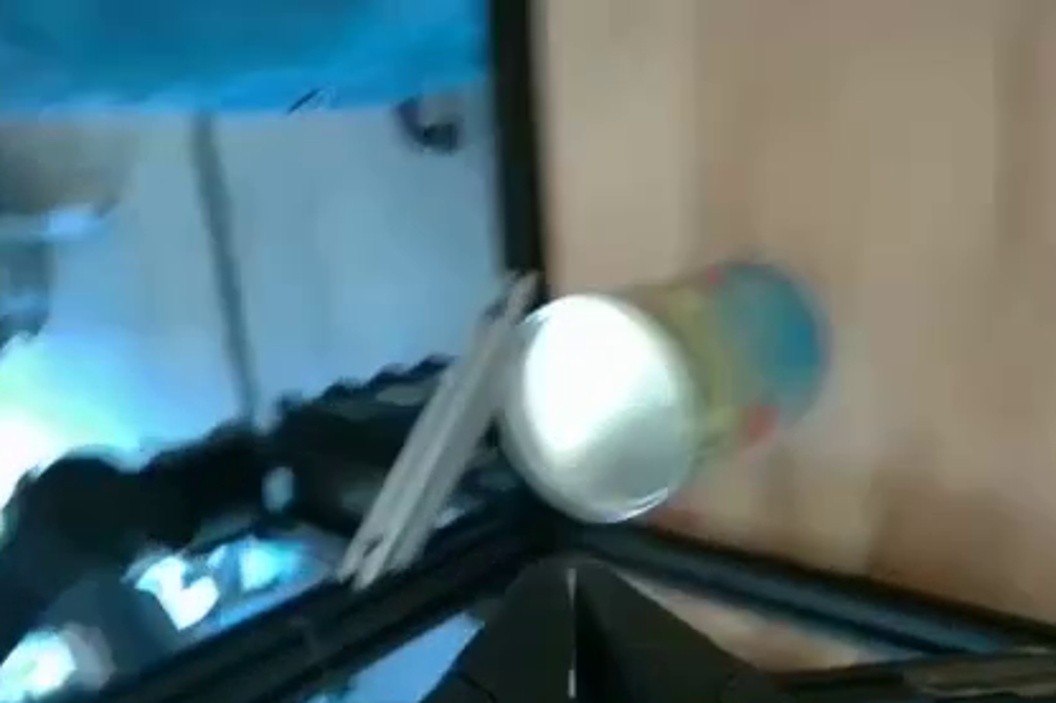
[INFO] longest extent of the can: 11.7 centimeters.
[INFO] width of the can: 5.9 centimeters.
[INFO] the can depth from viewpoint: 22.4 centimeters.
